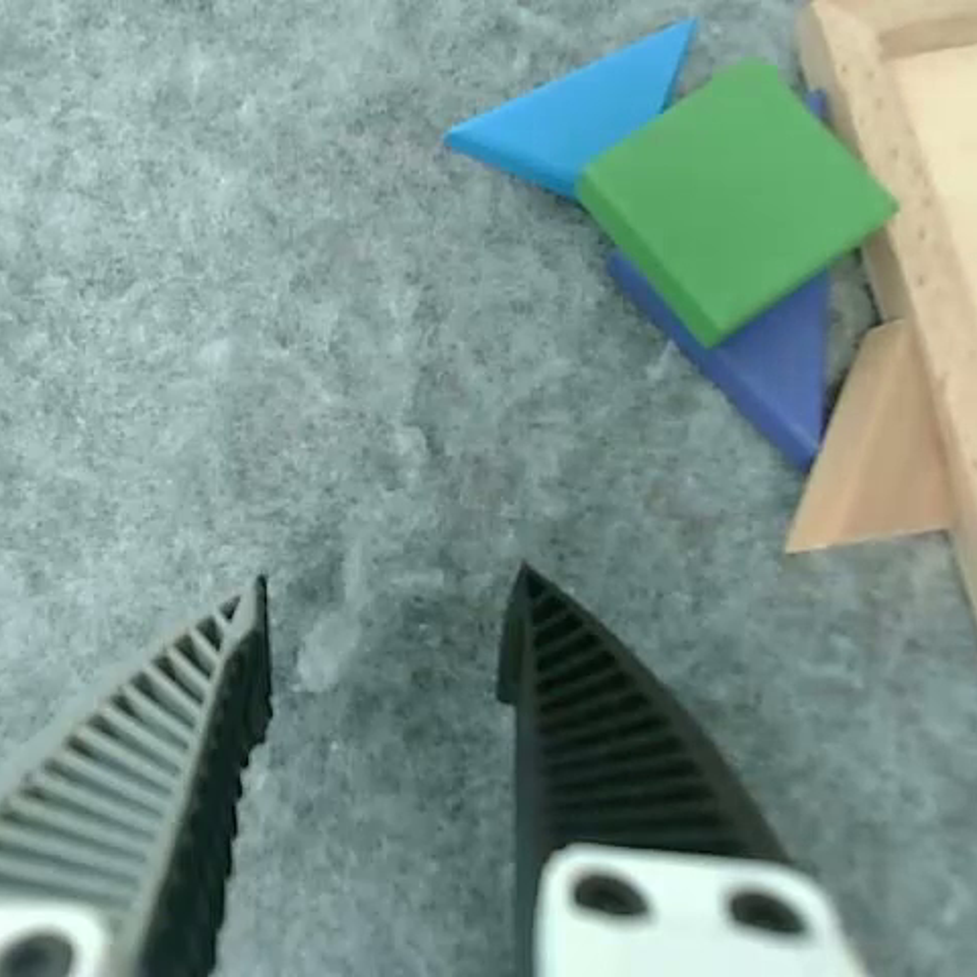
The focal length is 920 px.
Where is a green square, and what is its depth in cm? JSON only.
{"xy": [729, 198], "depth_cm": 14.4}
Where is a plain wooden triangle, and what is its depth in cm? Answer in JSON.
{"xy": [880, 483], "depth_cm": 13.7}
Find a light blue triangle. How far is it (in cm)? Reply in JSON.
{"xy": [540, 137], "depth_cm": 15.4}
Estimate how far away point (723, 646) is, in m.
0.144
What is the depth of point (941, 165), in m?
0.159
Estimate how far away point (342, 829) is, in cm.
14.1
